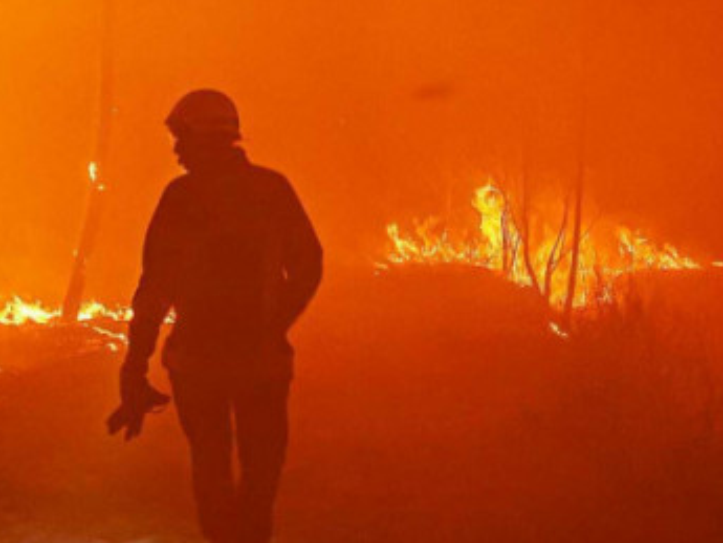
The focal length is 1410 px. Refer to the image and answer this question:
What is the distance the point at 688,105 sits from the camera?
45522 mm

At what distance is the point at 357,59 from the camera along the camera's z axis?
41.2 m

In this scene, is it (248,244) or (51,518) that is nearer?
(248,244)

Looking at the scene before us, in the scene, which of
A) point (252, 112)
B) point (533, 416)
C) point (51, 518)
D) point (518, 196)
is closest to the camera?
point (51, 518)

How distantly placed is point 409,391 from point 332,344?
3607mm

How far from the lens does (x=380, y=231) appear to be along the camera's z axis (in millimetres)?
36401

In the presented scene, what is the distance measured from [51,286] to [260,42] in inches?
531

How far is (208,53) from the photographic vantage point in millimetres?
40070

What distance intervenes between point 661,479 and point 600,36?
18885 mm

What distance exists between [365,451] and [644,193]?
114 ft

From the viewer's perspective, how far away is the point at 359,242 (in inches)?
1424

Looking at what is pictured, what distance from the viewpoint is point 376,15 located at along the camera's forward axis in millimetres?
42345

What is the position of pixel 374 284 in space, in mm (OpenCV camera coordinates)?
(197, 212, 23936)

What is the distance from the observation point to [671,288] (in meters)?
30.0

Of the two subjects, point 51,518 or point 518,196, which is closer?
point 51,518

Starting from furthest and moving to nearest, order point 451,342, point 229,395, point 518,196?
point 518,196
point 451,342
point 229,395

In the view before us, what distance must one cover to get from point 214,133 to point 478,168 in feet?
89.6

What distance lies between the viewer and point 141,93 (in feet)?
128

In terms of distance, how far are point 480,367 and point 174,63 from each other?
26746 millimetres

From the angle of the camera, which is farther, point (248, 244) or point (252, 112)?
point (252, 112)

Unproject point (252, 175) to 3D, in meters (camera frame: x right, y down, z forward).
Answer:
(-0.46, -0.41, 5.92)

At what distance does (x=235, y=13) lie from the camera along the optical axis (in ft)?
133

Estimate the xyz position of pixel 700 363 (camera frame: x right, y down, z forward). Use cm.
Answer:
(344, 94, 1471)
